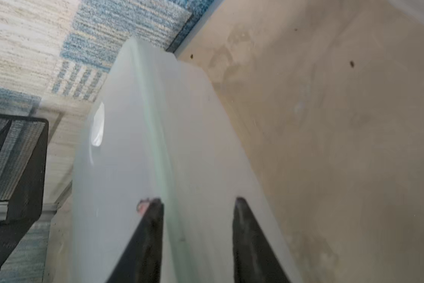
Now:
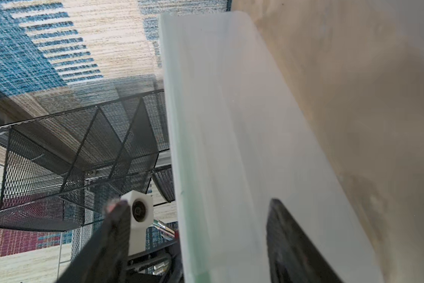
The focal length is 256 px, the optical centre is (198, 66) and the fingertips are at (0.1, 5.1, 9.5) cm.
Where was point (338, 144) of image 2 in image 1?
[292, 206]
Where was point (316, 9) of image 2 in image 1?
[293, 91]
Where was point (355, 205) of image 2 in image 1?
[300, 264]
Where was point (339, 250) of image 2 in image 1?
out of view
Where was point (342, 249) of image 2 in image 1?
out of view
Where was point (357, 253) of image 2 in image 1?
out of view
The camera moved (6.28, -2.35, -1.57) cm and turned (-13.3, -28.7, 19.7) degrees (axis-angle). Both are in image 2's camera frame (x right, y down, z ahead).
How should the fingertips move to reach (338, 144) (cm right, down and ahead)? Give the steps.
Match in image 1: (292, 206)
Lens distortion: small
Corrected for the turn = (292, 206) rotated by (13.3, 28.7, -19.7) degrees = (521, 102)
Disparity in x = 521 − 338 = 183 px
Pixels from centre = 521 − 198 = 323 px
Depth = (focal length × move right − pixels from centre × move ahead) / disparity = (256 × 6.28 − 323 × (-1.57)) / 183 = (1607.68 − (-507.11)) / 183 = 2114.79 / 183 = 11.6 cm
Right of the camera ≈ 6.4 cm
Down from the camera ≈ 3.3 cm
Offset = (right, down, depth) − fingertips = (6.4, 3.3, 11.6) − (0.1, 5.1, 9.5) = (6.3, -1.8, 2.1) cm
Would closing now pinch that exact spot? no
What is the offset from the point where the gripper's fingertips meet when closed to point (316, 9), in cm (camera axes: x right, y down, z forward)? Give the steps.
Match in image 1: (293, 91)
Lens distortion: small
Corrected for the turn = (293, 91) rotated by (13.3, 28.7, -19.7) degrees = (488, -50)
Disparity in x = 488 − 316 = 172 px
Pixels from centre = 488 − 198 = 290 px
Depth = (focal length × move right − pixels from centre × move ahead) / disparity = (256 × 6.28 − 290 × (-1.57)) / 172 = (1607.68 − (-455.3)) / 172 = 2062.98 / 172 = 12.0 cm
Right of the camera ≈ 5.5 cm
Down from the camera ≈ -2.5 cm
Offset = (right, down, depth) − fingertips = (5.5, -2.5, 12.0) − (0.1, 5.1, 9.5) = (5.4, -7.6, 2.5) cm
Would closing now pinch that exact spot? no
